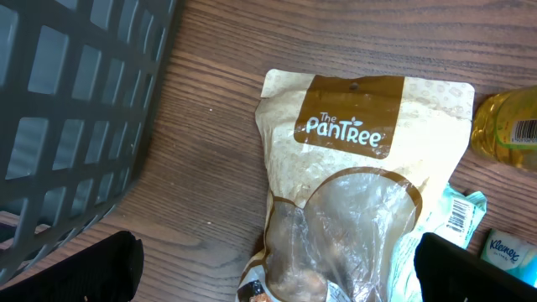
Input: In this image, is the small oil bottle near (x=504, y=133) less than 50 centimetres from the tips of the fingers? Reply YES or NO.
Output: YES
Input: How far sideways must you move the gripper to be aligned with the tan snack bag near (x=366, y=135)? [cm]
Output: Right: 6.9 centimetres
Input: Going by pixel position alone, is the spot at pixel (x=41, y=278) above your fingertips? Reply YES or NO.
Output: NO
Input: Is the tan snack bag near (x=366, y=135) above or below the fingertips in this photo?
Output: Above
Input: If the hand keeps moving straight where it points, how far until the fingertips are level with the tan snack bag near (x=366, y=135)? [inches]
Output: 4.3 inches
